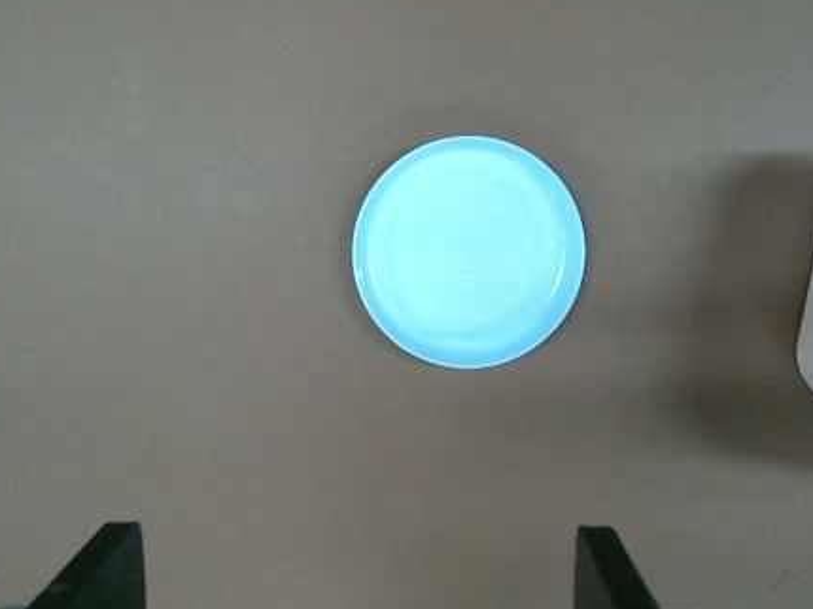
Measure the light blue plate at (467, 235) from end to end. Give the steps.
Actual size ≈ 18.7 cm
Edges: (352, 252), (585, 252)
Size in pixels = 585 - 352 = 233 px
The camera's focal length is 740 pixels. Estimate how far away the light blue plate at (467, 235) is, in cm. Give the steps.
Depth = focal length · actual size / size in pixels = 740 · 18.7 / 233 = 59.4 cm
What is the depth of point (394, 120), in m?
0.60
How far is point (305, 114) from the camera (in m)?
0.60
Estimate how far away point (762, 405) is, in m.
0.61
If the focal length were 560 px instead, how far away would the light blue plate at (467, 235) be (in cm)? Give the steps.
Depth = focal length · actual size / size in pixels = 560 · 18.7 / 233 = 44.9 cm
